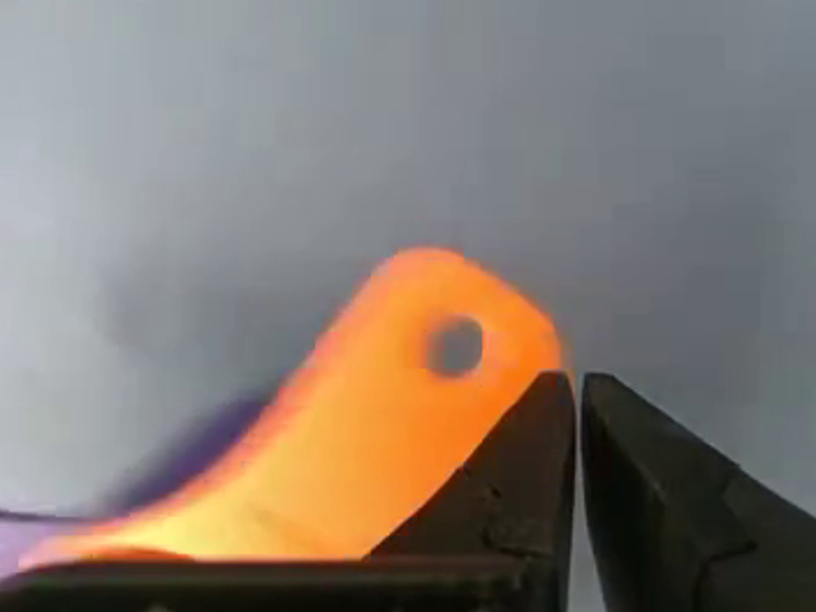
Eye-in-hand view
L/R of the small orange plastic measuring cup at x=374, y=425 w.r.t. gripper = Left.
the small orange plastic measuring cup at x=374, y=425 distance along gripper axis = 42mm.
